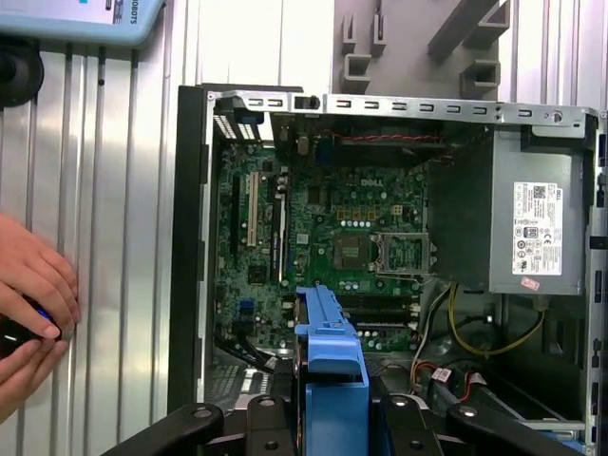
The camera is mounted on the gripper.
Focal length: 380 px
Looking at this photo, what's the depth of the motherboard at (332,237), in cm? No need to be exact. ~45 cm
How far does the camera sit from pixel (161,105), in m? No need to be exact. ~0.46 m
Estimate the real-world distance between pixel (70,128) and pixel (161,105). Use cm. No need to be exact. ~11 cm
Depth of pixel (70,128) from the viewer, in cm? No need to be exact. ~46 cm
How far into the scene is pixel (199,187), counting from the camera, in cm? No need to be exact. ~29 cm
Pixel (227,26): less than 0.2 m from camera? no
